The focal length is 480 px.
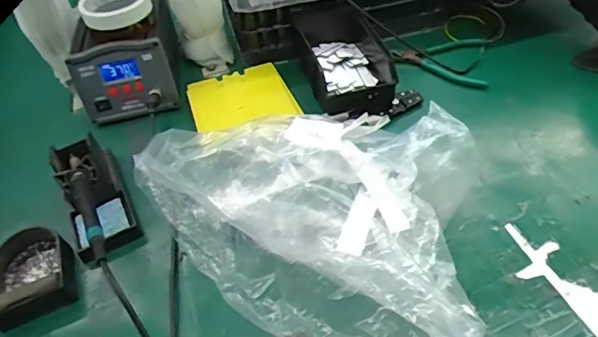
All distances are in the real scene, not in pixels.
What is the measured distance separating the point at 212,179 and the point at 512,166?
0.36 metres

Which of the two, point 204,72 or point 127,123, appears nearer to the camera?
point 127,123

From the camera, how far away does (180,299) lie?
495mm

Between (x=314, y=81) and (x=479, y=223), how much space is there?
309mm

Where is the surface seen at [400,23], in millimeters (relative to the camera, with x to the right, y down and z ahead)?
(159, -227, 740)

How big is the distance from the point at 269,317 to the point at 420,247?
0.526 feet

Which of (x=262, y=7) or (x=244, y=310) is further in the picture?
(x=262, y=7)

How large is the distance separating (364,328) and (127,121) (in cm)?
46.9

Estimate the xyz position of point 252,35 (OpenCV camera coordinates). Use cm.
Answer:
(-7.0, -20.1, 71.7)

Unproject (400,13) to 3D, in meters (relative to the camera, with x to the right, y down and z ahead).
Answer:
(0.158, -0.240, 0.729)

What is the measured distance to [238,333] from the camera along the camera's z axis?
466 millimetres

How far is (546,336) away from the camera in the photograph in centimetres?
43.9

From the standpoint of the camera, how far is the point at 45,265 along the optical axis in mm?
562

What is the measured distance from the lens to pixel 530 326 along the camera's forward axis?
44.6cm

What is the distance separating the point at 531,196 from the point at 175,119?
50.3cm

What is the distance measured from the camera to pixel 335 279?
0.45 m

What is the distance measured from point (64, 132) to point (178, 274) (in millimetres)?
337

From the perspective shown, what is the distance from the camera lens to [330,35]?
0.73 m

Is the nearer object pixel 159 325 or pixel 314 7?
pixel 159 325

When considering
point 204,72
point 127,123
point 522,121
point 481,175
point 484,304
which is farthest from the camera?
point 204,72

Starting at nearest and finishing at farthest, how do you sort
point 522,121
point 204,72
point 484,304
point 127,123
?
point 484,304, point 522,121, point 127,123, point 204,72

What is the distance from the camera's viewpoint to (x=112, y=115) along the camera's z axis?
716 millimetres

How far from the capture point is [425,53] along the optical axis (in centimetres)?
73.5
